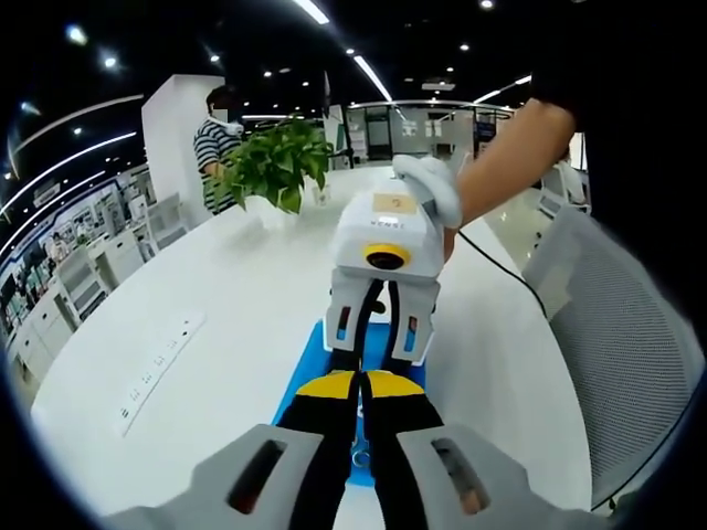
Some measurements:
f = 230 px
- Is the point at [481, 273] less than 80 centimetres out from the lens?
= yes
